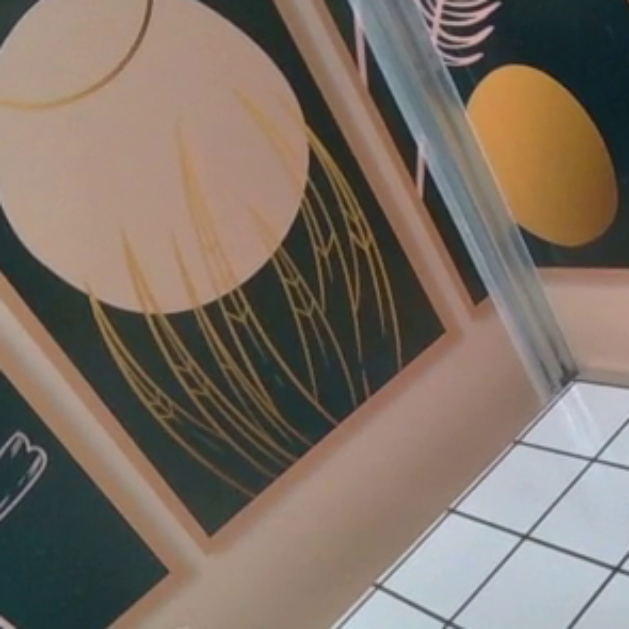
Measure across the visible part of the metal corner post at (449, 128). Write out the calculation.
True size ~ 5.2 cm
Edges: (418, 144), (468, 120)
Apparent size = sqrt((468 - 418)**2 + (144 - 120)**2) = 55 px
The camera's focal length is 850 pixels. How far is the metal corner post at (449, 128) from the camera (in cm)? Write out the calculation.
Depth = focal length * true size / apparent size = 850 * 5.2 / 55 = 80.4 cm
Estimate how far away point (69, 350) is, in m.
0.640
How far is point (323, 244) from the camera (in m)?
0.762
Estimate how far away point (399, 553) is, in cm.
78.0
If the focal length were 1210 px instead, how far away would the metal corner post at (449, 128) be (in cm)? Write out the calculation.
Depth = focal length * true size / apparent size = 1210 * 5.2 / 55 = 114.4 cm
